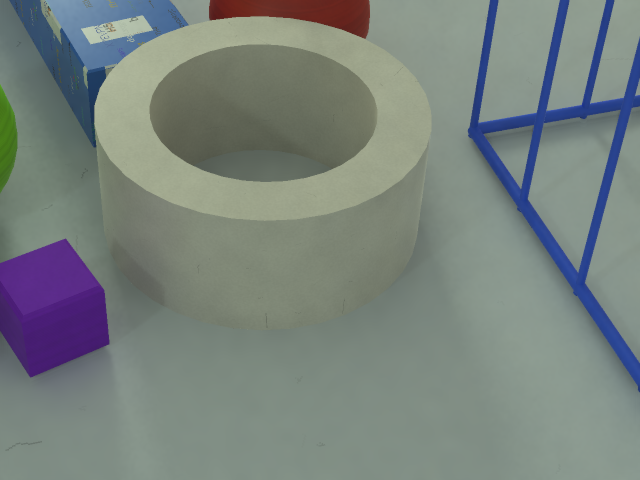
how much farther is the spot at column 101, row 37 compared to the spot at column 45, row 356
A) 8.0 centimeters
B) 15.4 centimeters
A
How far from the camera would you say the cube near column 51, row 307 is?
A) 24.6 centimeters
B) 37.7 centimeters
B
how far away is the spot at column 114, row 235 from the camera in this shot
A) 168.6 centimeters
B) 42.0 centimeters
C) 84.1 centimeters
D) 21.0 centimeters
B
